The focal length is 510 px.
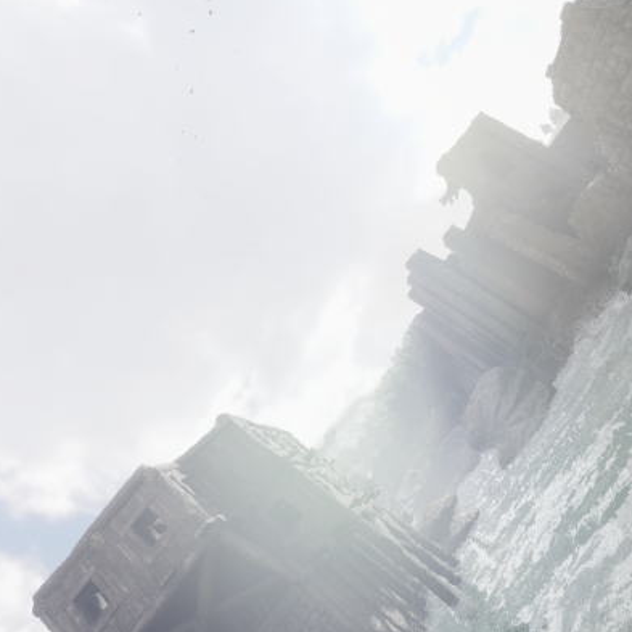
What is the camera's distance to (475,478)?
35.7 meters

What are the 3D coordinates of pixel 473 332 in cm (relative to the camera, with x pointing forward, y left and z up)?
(5153, -1642, -143)

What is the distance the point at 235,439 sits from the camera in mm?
19269

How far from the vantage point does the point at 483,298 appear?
4154 centimetres

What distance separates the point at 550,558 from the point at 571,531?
2.72 feet

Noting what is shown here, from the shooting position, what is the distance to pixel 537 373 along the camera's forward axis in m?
34.0

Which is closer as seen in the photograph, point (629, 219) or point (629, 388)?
point (629, 388)

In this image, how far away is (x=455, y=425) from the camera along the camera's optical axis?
255ft

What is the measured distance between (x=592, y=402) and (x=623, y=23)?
1321 centimetres

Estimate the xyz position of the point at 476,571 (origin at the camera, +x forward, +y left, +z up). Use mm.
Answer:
(19171, -5992, -9154)

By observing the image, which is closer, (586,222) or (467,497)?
(586,222)

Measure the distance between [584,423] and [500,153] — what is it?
85.0 feet

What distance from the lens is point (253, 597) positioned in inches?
665

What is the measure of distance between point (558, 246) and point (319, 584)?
21.3 meters

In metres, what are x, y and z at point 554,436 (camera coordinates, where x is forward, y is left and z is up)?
(21.15, -10.09, -4.96)

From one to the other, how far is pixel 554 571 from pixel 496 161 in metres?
32.3

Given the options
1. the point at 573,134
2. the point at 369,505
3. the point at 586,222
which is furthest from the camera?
the point at 573,134

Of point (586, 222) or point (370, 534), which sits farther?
point (586, 222)

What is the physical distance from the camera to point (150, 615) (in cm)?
1582

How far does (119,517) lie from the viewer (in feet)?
55.9

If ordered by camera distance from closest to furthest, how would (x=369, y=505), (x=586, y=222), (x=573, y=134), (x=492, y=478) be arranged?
(x=369, y=505) → (x=586, y=222) → (x=492, y=478) → (x=573, y=134)

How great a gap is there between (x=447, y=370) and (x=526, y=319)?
38728 mm

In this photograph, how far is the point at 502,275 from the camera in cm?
3407
